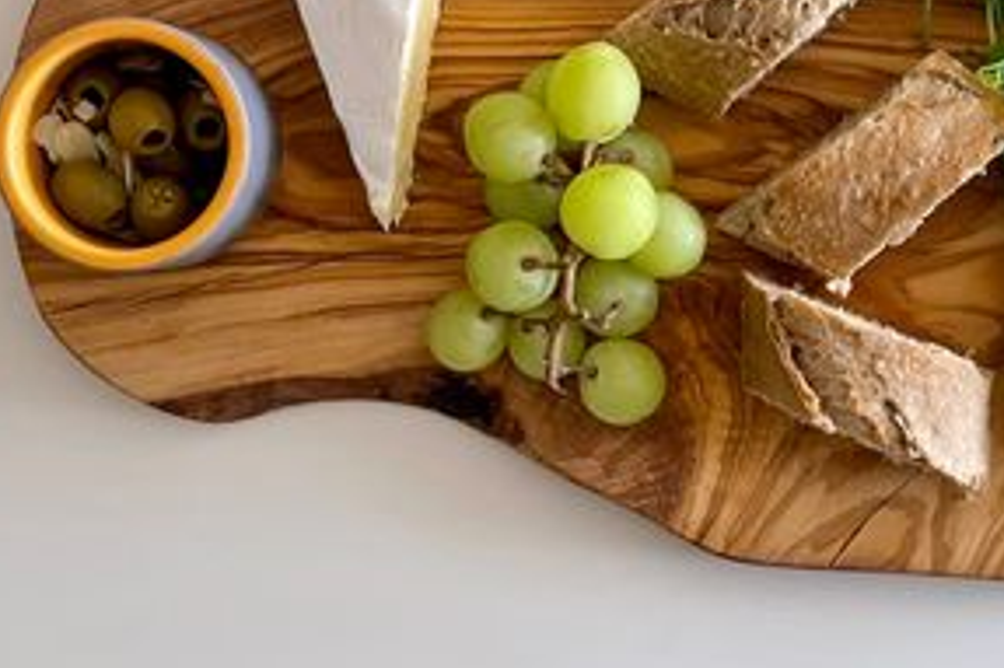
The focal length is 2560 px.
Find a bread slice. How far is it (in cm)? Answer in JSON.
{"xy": [879, 173], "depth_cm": 65.7}
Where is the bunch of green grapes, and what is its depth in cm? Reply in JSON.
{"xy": [571, 236], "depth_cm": 65.2}
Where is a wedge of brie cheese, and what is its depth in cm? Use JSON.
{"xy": [372, 33], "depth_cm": 66.4}
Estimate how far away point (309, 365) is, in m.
0.691
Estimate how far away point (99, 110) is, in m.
0.659
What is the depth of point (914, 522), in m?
0.687
